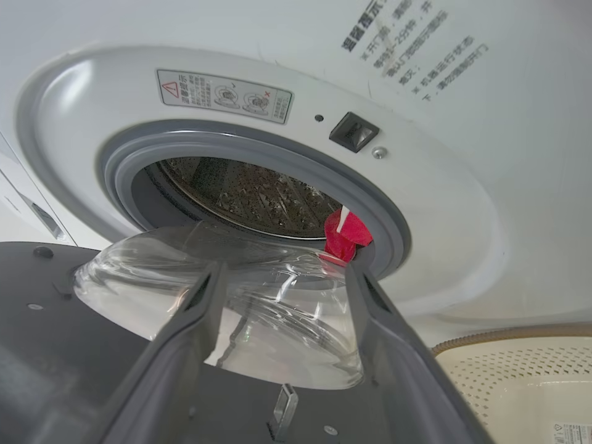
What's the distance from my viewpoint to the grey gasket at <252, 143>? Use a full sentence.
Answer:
The distance between the camera and the grey gasket at <252, 143> comes out to 20.6 centimeters.
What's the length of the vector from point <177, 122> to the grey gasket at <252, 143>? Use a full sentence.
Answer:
distance from point <177, 122> to the grey gasket at <252, 143> is roughly 5.6 centimeters
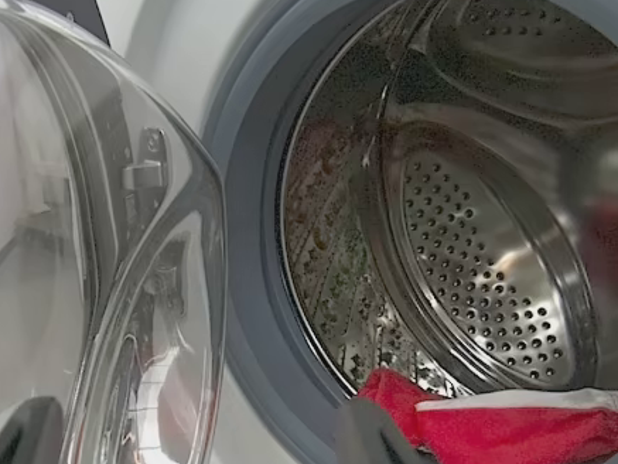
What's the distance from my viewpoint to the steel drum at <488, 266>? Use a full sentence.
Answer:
The distance between the camera and the steel drum at <488, 266> comes out to 76.2 centimeters.
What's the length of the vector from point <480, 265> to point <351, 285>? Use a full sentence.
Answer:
distance from point <480, 265> to point <351, 285> is roughly 13.4 centimeters
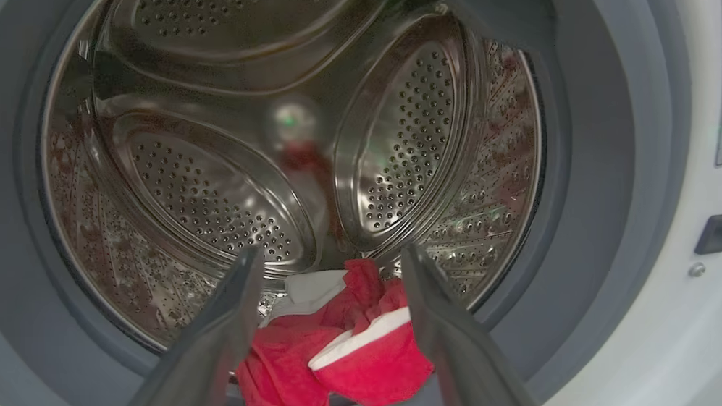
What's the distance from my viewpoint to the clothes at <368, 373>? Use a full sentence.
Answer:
The distance between the camera and the clothes at <368, 373> comes out to 24.6 centimeters.
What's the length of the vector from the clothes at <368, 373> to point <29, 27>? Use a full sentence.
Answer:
distance from the clothes at <368, 373> to point <29, 27> is roughly 25.9 centimeters
